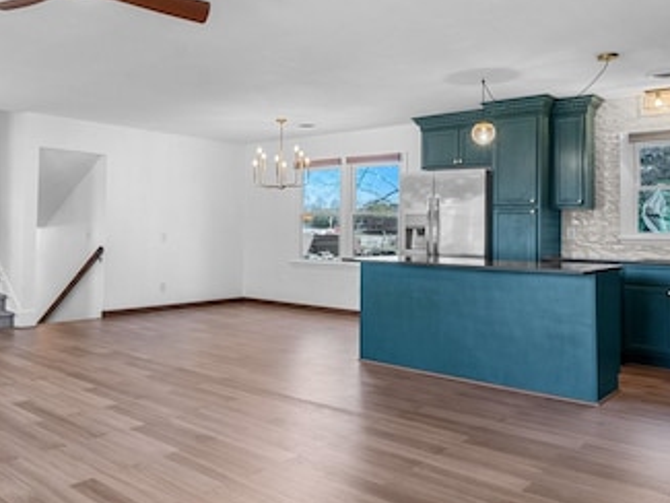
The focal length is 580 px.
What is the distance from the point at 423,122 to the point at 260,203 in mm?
3133

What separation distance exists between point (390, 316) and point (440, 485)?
2.48 metres

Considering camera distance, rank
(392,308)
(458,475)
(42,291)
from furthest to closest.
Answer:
(42,291), (392,308), (458,475)

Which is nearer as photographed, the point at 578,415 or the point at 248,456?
the point at 248,456

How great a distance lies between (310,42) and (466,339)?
102 inches

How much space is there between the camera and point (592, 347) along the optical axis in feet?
14.6

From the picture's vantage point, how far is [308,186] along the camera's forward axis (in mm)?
8933

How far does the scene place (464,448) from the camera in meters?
3.40

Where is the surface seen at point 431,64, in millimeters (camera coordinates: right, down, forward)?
(743, -1528, 4974)

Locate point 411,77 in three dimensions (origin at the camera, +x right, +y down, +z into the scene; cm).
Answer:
(63, -155, 536)

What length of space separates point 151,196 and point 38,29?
4.47 m

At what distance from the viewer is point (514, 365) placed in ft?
15.5

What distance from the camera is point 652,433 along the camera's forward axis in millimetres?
3917

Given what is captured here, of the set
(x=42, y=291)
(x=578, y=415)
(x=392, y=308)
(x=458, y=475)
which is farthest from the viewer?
(x=42, y=291)

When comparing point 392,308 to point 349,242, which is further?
point 349,242

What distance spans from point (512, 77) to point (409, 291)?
6.90 feet

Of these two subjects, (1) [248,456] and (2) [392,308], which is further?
(2) [392,308]

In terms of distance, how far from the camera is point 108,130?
744cm

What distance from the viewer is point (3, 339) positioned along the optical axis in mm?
5739

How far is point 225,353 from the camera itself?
18.1 feet

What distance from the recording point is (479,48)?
180 inches

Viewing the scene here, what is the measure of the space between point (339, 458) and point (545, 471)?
1.01m

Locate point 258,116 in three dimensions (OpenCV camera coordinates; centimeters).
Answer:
(-96, -164, 698)
